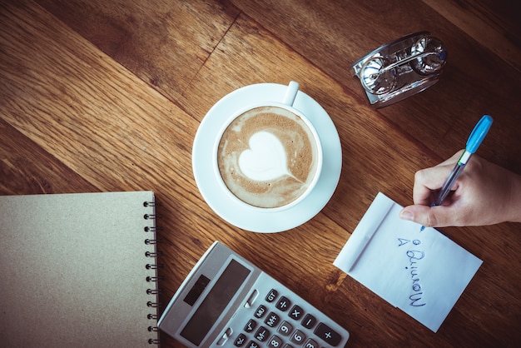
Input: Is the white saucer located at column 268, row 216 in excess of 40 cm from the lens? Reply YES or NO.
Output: YES
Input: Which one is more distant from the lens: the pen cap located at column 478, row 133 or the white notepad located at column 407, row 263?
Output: The white notepad, it's more distant.
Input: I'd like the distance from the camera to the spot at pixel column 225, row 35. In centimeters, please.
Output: Its depth is about 57.3 cm.
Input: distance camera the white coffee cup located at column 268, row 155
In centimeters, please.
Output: Depth: 53.6 cm.
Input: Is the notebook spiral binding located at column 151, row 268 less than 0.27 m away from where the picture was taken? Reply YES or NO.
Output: NO
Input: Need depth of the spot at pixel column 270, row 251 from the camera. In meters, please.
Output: 0.579 m, roughly.
